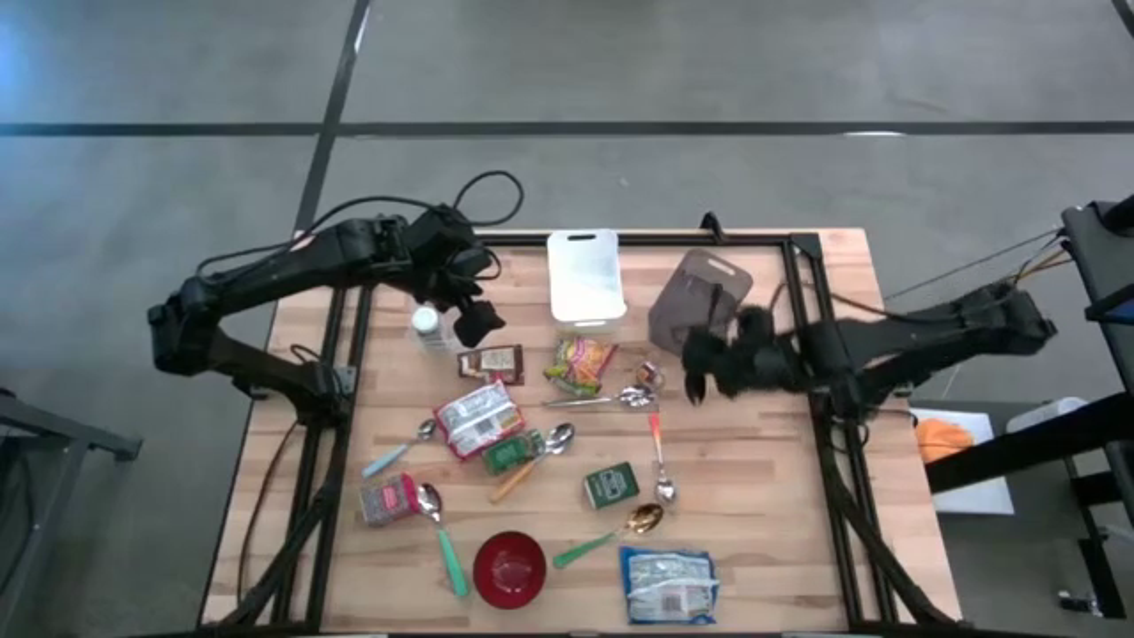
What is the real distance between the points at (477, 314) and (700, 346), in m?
0.31
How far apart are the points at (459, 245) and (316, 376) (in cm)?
37.6
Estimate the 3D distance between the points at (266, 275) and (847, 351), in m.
0.69
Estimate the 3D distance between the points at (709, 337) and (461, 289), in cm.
35.6
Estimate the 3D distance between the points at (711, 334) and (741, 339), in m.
0.04
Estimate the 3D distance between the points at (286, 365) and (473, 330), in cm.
32.1
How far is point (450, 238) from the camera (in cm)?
68.7
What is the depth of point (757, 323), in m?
0.81
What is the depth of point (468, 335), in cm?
76.2
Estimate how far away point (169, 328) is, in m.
0.68
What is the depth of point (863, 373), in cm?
88.3
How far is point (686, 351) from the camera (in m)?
0.81
